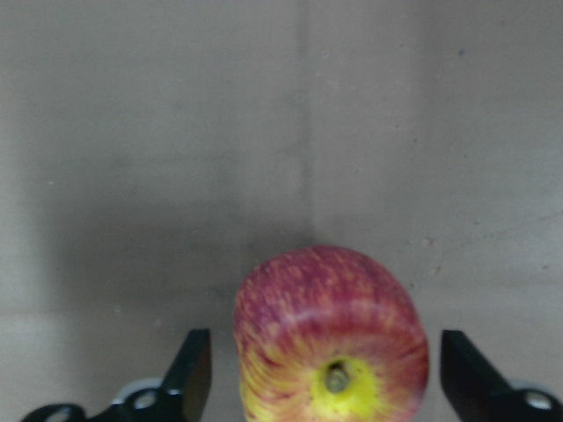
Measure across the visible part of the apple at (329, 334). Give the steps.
True size: about 6.3 cm
Edge pixels: (235, 334), (425, 334)
Size in pixels = 425 - 235 = 190 px
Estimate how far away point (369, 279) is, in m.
0.138
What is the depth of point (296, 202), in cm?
17.6
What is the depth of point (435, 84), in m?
0.169
